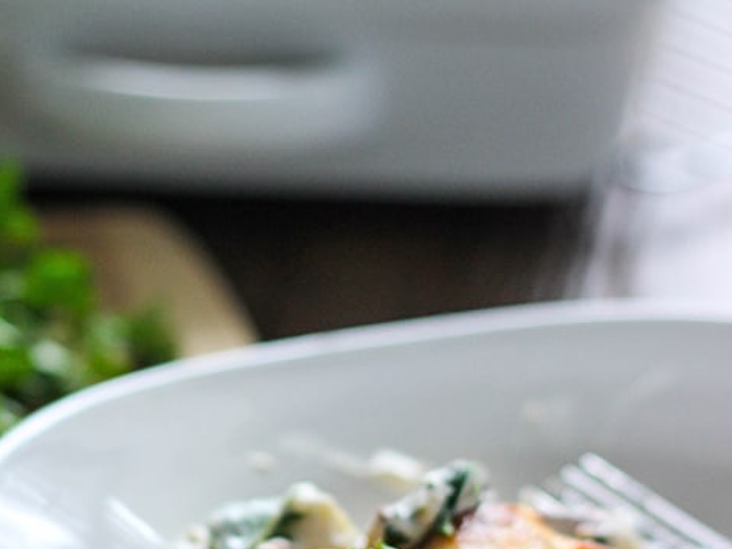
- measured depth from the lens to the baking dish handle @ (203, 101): 756 mm
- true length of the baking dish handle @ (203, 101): 99 mm
